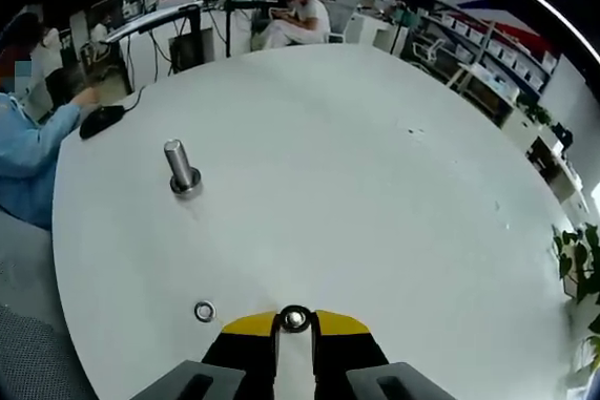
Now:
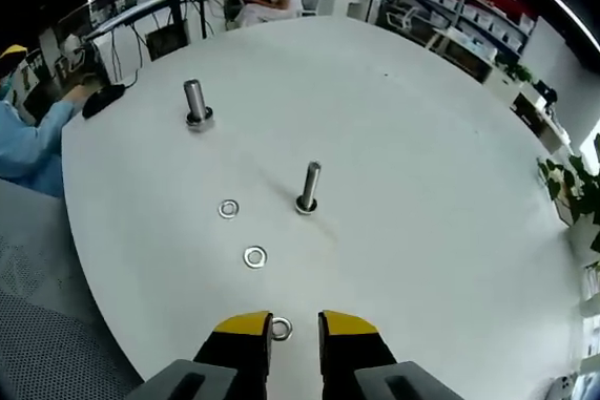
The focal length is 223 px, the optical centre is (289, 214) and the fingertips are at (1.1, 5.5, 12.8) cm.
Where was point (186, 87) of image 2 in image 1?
[167, 152]
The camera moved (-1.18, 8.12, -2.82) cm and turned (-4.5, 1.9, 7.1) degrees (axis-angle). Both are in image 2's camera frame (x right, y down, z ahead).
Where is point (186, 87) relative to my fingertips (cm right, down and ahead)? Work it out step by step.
Same point in image 1: (167, 152)
Lens distortion: too large to triangulate
Depth ≈ 19.4 cm
Right of the camera ≈ -11.2 cm
Down from the camera ≈ -13.8 cm
Offset = (right, down, depth) - fingertips = (-11.2, -13.8, 19.4) - (1.1, 5.5, 12.8) = (-12.3, -19.3, 6.6) cm
Between the fingers? no
